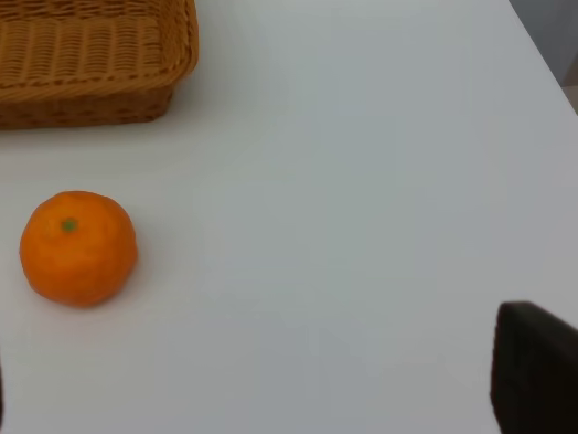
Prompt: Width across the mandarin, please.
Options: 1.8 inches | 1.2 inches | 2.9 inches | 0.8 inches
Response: 2.9 inches

